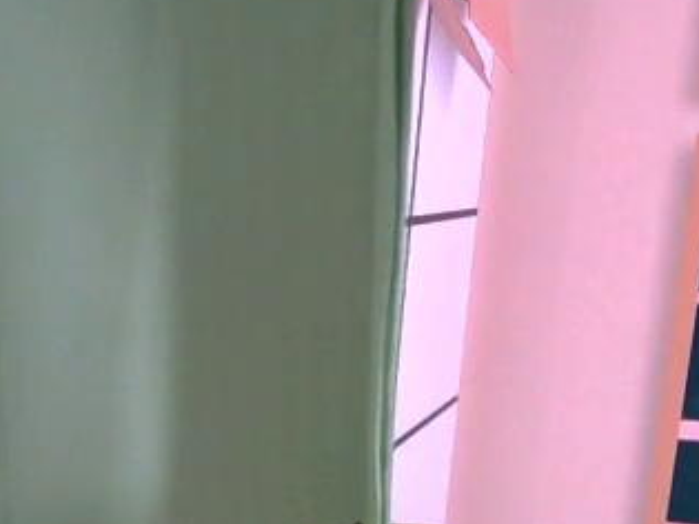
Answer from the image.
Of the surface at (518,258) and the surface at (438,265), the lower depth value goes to the surface at (438,265).
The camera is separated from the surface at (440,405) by forty-four centimetres.
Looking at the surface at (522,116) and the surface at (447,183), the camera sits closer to the surface at (447,183).
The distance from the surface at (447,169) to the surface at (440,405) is twelve centimetres.
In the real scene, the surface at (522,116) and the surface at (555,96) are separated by two centimetres, point to point.
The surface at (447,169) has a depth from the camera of forty centimetres.
